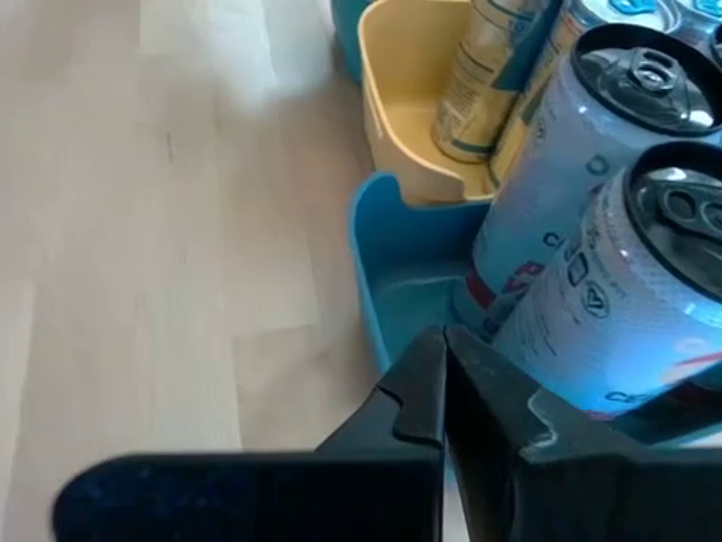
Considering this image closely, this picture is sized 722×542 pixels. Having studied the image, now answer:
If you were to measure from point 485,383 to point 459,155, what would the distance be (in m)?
0.28

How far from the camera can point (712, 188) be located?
130mm

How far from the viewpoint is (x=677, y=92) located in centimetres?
15.3

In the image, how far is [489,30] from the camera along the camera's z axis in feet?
0.86

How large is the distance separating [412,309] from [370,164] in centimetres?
11.4

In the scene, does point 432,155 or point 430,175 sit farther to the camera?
point 432,155

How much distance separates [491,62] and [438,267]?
0.398 ft

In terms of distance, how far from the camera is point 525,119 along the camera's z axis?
0.898ft

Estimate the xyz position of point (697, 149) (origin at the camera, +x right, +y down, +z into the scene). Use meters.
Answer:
(0.099, -0.036, 0.136)

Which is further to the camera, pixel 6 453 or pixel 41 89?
pixel 41 89

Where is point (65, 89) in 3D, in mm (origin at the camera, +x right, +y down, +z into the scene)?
(-201, -124, 347)

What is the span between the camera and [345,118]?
35.8 centimetres

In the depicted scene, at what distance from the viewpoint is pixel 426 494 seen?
3.5 centimetres

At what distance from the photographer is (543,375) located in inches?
6.96

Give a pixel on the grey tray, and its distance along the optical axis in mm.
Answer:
[387, 286], 280 mm

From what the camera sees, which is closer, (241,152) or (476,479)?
(476,479)

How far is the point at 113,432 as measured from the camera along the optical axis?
232 millimetres

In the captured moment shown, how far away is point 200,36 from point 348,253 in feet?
0.76
